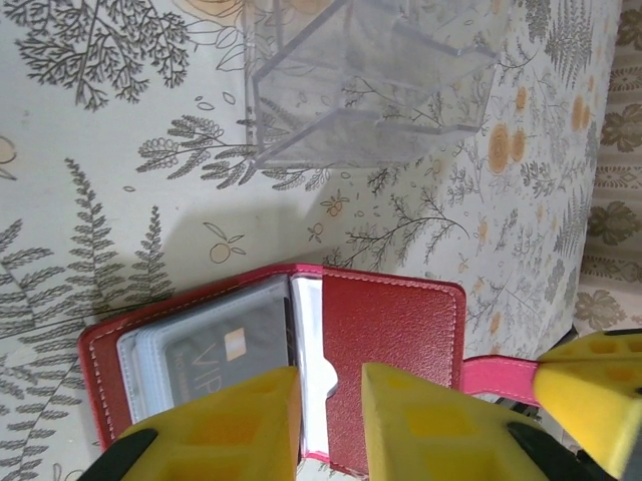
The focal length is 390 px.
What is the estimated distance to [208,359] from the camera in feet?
0.45

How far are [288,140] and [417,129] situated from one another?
99mm

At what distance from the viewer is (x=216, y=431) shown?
0.232 feet

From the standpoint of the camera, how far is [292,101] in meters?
0.16

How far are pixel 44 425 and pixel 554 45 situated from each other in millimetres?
460

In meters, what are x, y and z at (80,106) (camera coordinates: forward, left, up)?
(0.112, 0.071, 0.039)

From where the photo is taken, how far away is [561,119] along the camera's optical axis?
415mm

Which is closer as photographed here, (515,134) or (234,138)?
(234,138)

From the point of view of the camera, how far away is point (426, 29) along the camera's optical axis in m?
0.22

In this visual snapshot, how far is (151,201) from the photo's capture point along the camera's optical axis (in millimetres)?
131

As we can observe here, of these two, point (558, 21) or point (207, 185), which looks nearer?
point (207, 185)

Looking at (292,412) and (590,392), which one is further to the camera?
(590,392)

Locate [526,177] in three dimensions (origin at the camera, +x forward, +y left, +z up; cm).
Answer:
(36.8, -19.1, 6.0)

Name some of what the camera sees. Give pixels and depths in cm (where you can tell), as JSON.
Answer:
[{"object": "dark card", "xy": [217, 351], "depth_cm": 14.1}, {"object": "clear box", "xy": [362, 90]}, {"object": "patterned table", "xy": [89, 180], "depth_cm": 11.7}]

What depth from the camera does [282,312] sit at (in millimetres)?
166

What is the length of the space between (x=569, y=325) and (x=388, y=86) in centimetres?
55.4

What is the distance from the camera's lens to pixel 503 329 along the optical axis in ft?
1.27

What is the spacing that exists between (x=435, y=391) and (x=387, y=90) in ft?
0.56
